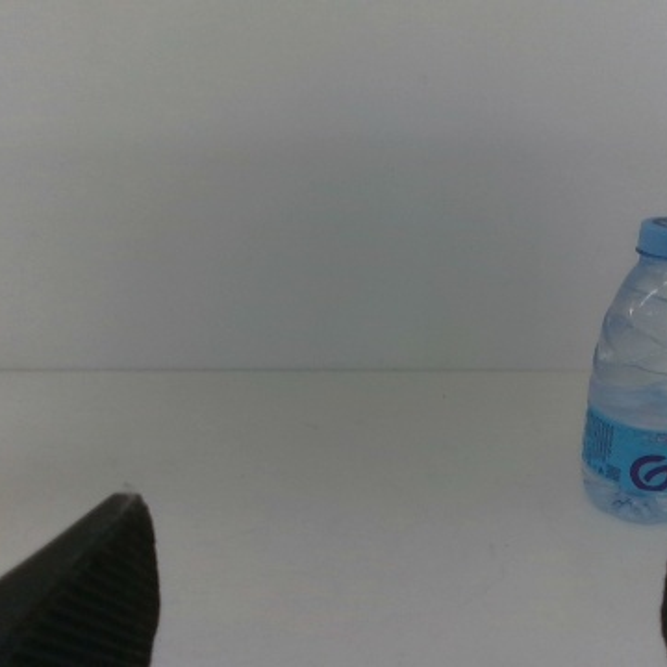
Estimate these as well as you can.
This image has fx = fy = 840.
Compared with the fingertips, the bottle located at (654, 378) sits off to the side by 5.5 inches to the right.
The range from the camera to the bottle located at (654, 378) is 17.2 inches.
